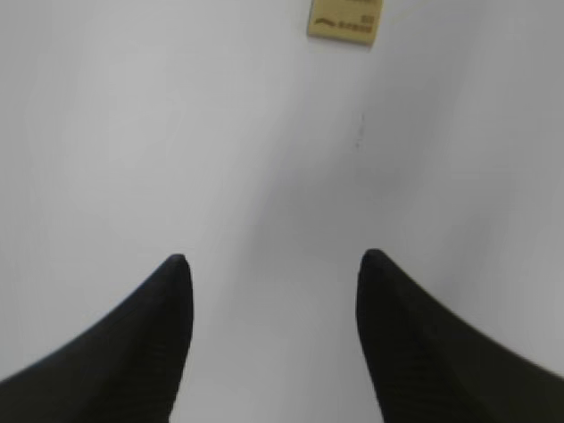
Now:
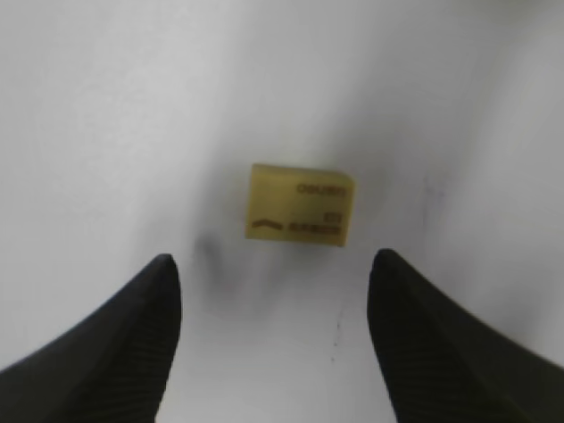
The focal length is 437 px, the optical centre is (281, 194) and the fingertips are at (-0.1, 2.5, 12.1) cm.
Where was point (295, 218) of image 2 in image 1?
[343, 18]
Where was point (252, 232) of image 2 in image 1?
[315, 27]
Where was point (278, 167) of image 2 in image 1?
out of view
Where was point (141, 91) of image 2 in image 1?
out of view
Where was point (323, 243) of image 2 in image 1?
[360, 38]
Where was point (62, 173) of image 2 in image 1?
out of view
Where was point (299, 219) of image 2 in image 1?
[345, 19]
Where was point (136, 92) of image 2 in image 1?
out of view
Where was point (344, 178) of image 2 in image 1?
out of view
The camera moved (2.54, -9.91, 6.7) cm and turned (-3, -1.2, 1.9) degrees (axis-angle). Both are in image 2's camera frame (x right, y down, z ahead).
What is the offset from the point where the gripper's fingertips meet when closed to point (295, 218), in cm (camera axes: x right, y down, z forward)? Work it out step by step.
In image 1: (343, 18)
Lens distortion: small
Corrected for the turn = (343, 18) rotated by (3, 1.2, -1.9) degrees = (347, -12)
Parallax in y = -12 - 218 = -230 px
Pixels from centre = -12 - 194 = -206 px
Depth = (focal length × move down - pixels from centre × move ahead) / parallax = (437 × (-9.91) - (-206) × 6.7) / (-230) = (-4330.67 - (-1380.2)) / (-230) = -2950.47 / (-230) = 12.8 cm
Right of the camera = (x - centre x) × depth / focal length = (295 - 281) × 12.8 / 437 = 0.4 cm
Down from the camera = (y - centre y) × depth / focal length = (218 - 194) × 12.8 / 437 = 0.7 cm
From the fingertips = (right, down, depth) - fingertips = (0.4, 0.7, 12.8) - (-0.1, 2.5, 12.1) = (0.5, -1.8, 0.7) cm
Between the fingers? maybe
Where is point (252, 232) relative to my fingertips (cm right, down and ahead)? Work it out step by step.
In image 1: (315, 27)
Lens distortion: small
Corrected for the turn = (315, 27) rotated by (3, 1.2, -1.9) degrees = (319, -1)
Parallax in y = -1 - 232 = -233 px
Pixels from centre = -1 - 194 = -195 px
Depth = (focal length × move down - pixels from centre × move ahead) / parallax = (437 × (-9.91) - (-195) × 6.7) / (-233) = (-4330.67 - (-1306.5)) / (-233) = -3024.17 / (-233) = 13.0 cm
Right of the camera = (x - centre x) × depth / focal length = (252 - 281) × 13.0 / 437 = -0.9 cm
Down from the camera = (y - centre y) × depth / focal length = (232 - 194) × 13.0 / 437 = 1.1 cm
From the fingertips = (right, down, depth) - fingertips = (-0.9, 1.1, 13.0) - (-0.1, 2.5, 12.1) = (-0.8, -1.4, 0.9) cm
Between the fingers? maybe
